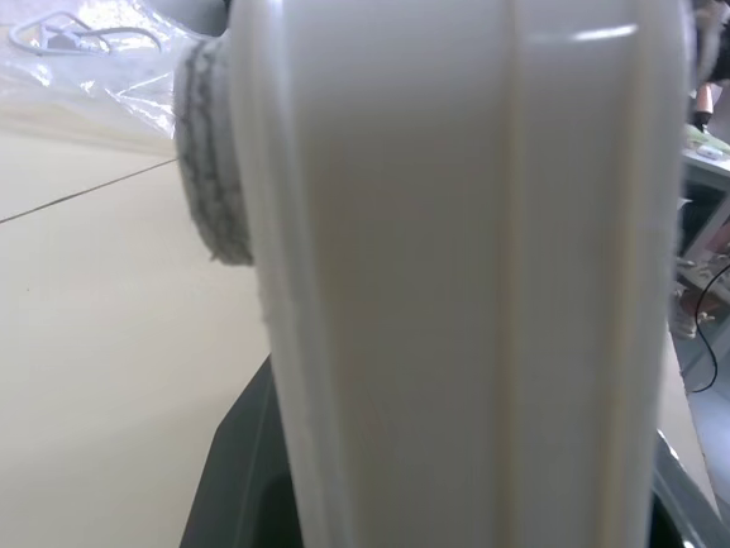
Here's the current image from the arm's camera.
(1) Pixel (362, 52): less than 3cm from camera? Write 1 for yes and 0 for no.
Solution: 0
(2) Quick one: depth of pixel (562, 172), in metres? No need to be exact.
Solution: approx. 0.05m
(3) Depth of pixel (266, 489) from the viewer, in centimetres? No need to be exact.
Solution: approx. 6cm
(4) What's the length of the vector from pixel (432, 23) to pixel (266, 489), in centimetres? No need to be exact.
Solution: approx. 6cm
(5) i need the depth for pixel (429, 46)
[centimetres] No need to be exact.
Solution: approx. 5cm
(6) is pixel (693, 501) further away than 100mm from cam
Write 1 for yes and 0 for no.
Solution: 0
